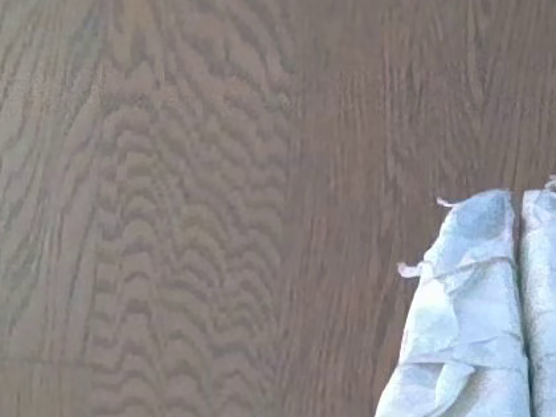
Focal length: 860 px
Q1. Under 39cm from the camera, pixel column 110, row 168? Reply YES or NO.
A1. NO

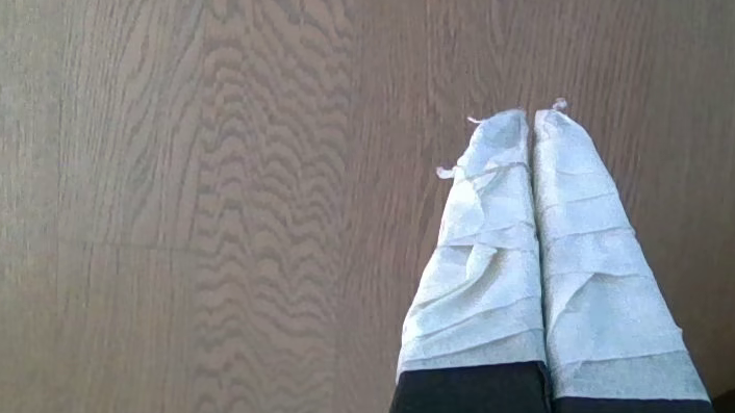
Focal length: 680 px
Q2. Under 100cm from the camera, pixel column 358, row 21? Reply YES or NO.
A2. YES

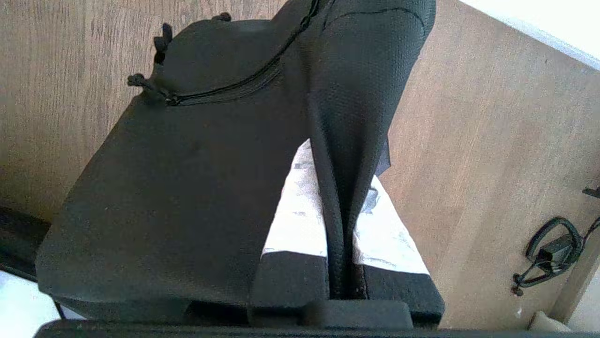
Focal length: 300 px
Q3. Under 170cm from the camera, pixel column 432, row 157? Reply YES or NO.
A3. YES

